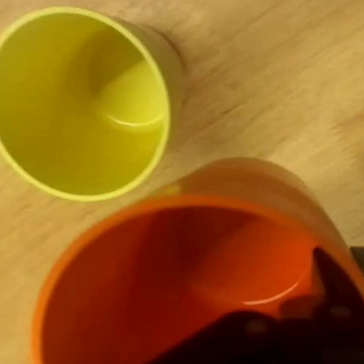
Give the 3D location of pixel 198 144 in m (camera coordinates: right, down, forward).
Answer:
(0.009, -0.020, 0.328)

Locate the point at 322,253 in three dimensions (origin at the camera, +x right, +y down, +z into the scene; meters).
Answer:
(0.038, 0.019, 0.157)

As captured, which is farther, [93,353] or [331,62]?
[331,62]

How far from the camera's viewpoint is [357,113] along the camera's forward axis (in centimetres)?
30.3

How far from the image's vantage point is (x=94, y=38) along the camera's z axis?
31.2 centimetres

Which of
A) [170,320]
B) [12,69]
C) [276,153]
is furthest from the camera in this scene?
[276,153]

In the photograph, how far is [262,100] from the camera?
1.025 ft

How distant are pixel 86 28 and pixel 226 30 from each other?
0.226 feet

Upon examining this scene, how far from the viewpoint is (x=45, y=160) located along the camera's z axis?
0.272 meters

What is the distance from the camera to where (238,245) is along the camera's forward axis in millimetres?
206

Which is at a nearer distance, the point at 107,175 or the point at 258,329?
the point at 258,329

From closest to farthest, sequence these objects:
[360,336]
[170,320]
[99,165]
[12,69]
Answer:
1. [360,336]
2. [170,320]
3. [12,69]
4. [99,165]

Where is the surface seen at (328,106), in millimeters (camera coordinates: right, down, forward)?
(76, -39, 305)

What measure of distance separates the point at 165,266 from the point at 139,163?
8.1cm

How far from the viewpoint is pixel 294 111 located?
310 mm

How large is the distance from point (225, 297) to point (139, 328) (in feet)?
0.122

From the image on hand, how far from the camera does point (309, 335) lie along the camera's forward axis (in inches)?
4.69

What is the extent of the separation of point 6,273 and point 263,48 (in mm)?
209

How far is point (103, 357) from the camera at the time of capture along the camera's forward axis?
16.6 cm

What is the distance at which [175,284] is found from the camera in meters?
0.206

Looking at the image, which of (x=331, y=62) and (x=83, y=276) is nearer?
(x=83, y=276)

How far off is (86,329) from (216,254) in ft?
0.200
